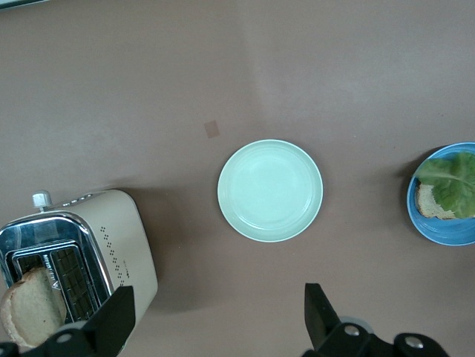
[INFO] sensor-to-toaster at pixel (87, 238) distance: 16.1 inches
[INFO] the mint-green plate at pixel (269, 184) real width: 7.8 inches
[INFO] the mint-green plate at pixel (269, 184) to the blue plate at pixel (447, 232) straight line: 14.2 inches
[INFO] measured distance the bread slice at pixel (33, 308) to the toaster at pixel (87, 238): 5.1 inches
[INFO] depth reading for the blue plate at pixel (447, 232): 22.0 inches
